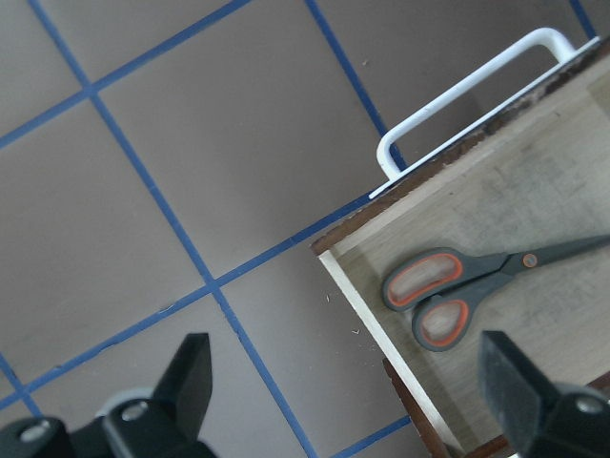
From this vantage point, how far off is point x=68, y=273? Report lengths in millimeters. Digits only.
466
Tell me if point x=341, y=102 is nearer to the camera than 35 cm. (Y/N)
N
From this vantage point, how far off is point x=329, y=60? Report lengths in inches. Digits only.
17.9
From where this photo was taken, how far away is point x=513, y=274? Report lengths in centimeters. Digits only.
35.0
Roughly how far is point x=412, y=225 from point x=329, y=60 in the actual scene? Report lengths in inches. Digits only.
8.0
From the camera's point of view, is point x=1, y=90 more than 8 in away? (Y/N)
Y
